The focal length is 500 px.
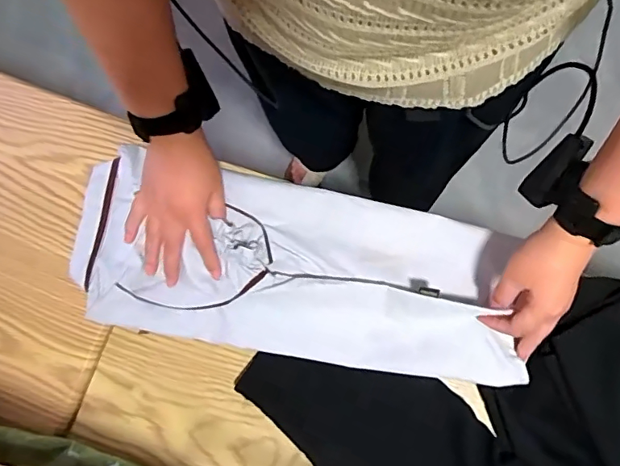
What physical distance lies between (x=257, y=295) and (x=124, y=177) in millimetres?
195

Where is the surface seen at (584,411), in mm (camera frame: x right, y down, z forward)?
(276, 179, 490)

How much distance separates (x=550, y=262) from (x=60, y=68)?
4.777 feet

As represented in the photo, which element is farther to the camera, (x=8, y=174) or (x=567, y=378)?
(x=8, y=174)

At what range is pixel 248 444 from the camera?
0.514 m

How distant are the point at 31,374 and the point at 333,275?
13.22 inches

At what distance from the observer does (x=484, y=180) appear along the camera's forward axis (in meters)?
1.273

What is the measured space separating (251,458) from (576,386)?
0.342m

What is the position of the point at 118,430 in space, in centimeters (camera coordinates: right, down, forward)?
(-20.0, 20.7, 52.5)

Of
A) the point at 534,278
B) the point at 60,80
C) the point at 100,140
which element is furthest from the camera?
the point at 60,80

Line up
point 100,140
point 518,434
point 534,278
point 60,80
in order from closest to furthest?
point 534,278 < point 518,434 < point 100,140 < point 60,80

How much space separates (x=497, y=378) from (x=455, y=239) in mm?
148

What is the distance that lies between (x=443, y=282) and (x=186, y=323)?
0.273 m

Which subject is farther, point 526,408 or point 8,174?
point 8,174

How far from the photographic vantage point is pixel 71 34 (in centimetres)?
146.9

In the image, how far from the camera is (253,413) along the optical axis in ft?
1.693

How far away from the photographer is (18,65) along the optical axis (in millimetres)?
1388

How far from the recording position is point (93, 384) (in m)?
0.535

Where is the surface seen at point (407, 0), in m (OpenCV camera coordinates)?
(0.052, -0.123, 0.261)

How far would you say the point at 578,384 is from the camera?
49.8 cm

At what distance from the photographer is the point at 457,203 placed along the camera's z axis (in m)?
1.309

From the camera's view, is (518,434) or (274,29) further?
(518,434)

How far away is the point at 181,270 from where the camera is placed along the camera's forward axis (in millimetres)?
530
